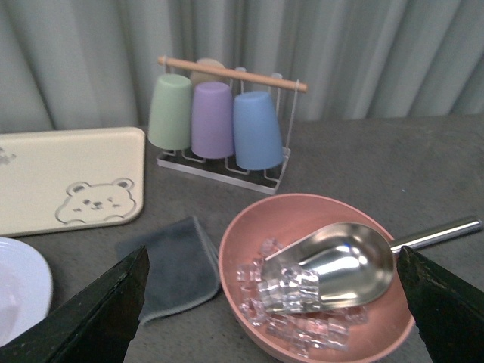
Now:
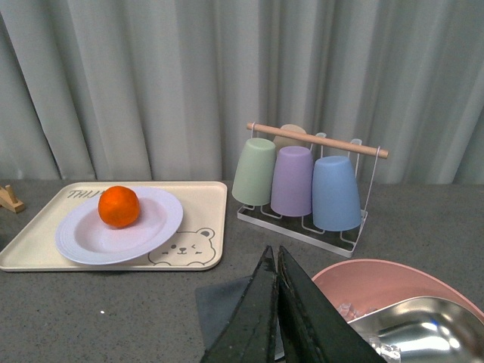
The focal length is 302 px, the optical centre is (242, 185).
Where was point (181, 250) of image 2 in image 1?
[96, 205]
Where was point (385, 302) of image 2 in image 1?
[305, 233]
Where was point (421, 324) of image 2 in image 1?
[336, 248]
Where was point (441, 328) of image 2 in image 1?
[352, 249]
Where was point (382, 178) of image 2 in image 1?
[304, 115]
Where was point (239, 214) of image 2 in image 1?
[159, 160]
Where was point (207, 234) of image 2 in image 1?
[125, 184]
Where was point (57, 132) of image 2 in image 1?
out of view
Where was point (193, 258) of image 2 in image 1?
[110, 212]
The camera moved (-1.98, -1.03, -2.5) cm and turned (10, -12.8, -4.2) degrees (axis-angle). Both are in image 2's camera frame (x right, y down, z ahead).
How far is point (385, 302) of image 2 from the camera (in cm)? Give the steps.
Match in image 1: (305, 233)
Lens distortion: small
Corrected for the turn = (305, 233) rotated by (-10, 12.8, 4.2) degrees = (379, 303)
Disparity in x = 379 - 385 = -6 px, too small to triangulate
Depth by eye ≈ 38.3 cm
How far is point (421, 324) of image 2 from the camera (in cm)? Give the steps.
Match in image 1: (336, 248)
Lens distortion: small
Corrected for the turn = (336, 248) rotated by (-10, 12.8, 4.2) degrees = (418, 327)
Disparity in x = 418 - 421 = -3 px, too small to triangulate
Depth by eye ≈ 32.0 cm
